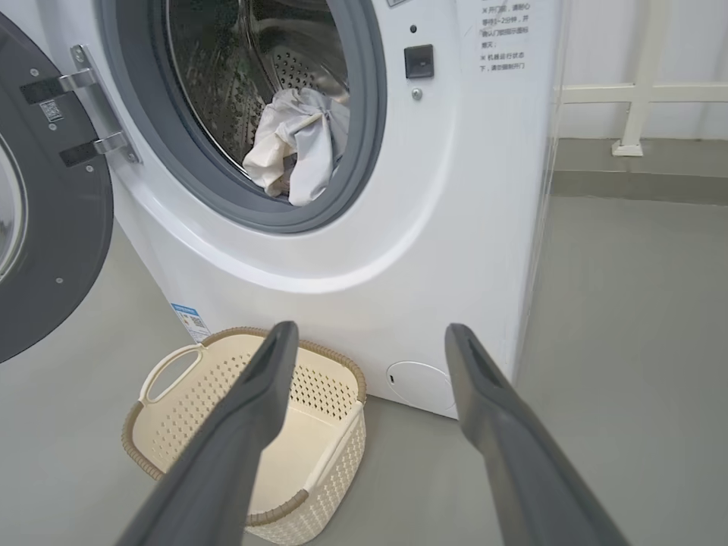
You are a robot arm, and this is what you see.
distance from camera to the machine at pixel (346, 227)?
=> 391 millimetres.
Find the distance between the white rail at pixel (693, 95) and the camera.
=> Estimated at 791 millimetres.
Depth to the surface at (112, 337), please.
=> Depth: 786 millimetres.
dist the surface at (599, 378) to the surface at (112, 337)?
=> I get 918 millimetres.
